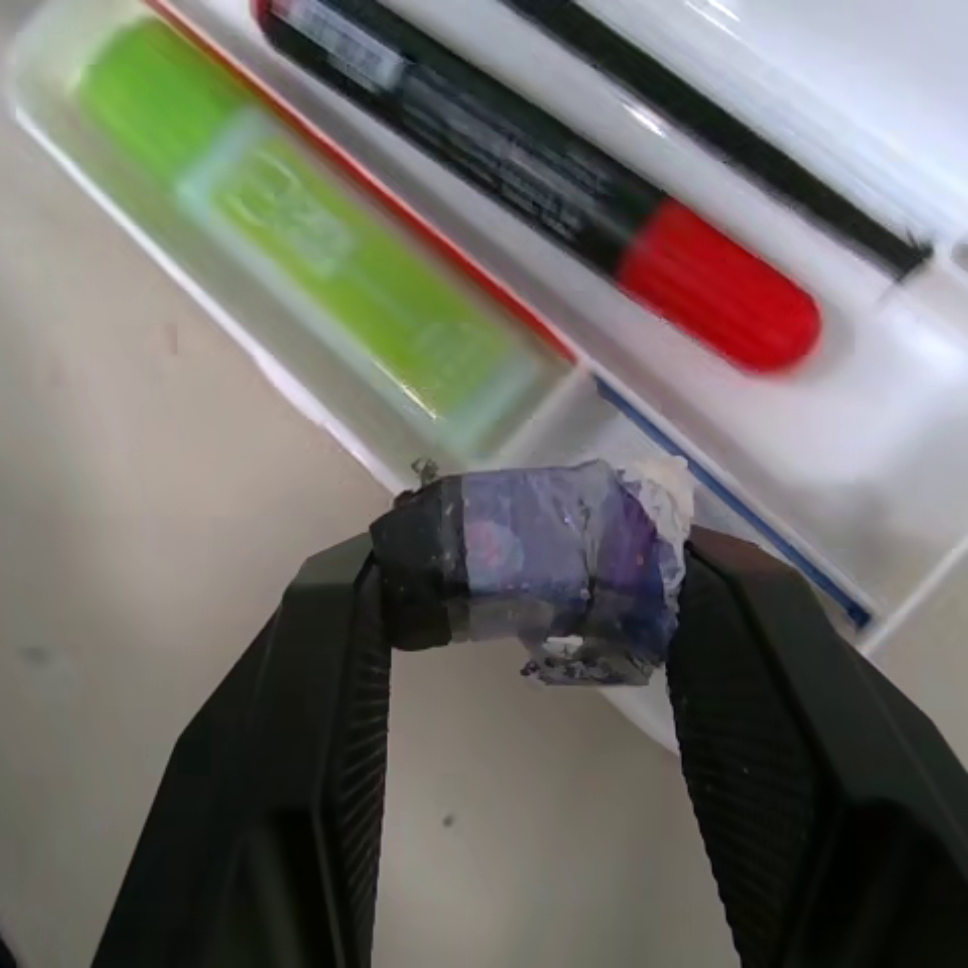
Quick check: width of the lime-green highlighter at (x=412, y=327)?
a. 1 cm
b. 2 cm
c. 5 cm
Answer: b
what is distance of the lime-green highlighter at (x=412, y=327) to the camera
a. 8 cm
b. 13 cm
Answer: b
